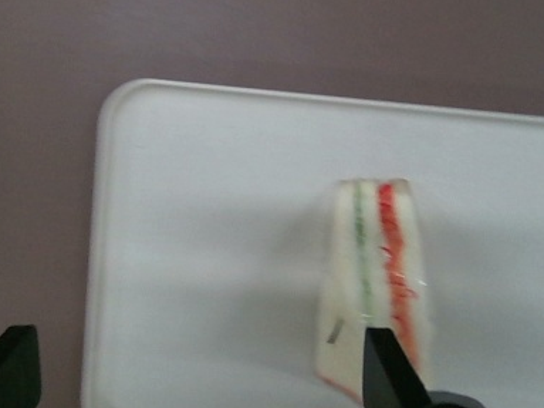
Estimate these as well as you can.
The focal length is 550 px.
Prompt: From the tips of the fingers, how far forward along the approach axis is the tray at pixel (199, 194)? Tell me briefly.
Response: The tray is 9 inches ahead.

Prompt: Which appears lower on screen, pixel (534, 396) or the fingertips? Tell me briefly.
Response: In the image, pixel (534, 396) appears lower than the fingertips.

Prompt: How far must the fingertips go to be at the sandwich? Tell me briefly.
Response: Something like 9 inches.

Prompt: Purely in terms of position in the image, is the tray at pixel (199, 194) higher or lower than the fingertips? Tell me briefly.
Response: The tray at pixel (199, 194) is higher in the image.

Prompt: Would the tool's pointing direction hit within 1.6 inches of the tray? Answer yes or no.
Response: yes

